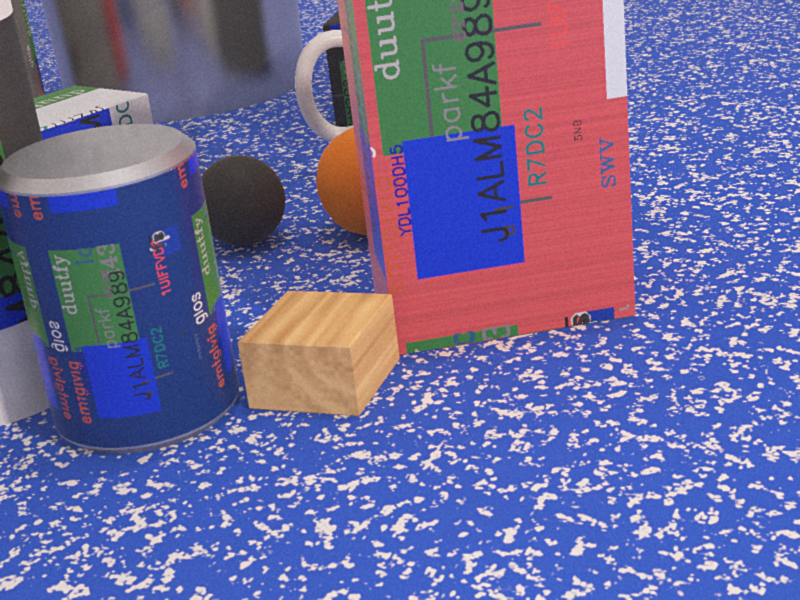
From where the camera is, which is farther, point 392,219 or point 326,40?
point 326,40

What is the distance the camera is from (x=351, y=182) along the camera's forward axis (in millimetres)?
629

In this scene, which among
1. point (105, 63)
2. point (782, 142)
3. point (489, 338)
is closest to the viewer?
point (489, 338)

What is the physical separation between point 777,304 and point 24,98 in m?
0.321

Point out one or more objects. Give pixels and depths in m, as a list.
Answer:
- block [320, 352]: 0.474 m
- can [120, 285]: 0.444 m

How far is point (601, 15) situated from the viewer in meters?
0.483

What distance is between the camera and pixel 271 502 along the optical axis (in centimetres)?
43.2

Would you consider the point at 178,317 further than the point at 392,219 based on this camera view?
No

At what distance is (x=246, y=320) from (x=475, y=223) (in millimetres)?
130

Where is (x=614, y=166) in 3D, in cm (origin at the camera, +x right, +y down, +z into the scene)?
(8.7, -5.4, 50.8)

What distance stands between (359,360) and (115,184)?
0.375 ft

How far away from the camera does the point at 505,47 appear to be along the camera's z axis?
0.482 m

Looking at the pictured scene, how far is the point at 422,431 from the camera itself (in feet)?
1.528

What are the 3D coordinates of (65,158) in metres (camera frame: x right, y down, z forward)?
(-0.122, -0.051, 0.454)

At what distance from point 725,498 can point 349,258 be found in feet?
0.916

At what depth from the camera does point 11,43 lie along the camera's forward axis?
1.586ft

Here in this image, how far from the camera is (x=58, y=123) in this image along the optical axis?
0.680m

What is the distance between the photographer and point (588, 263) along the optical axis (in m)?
0.523
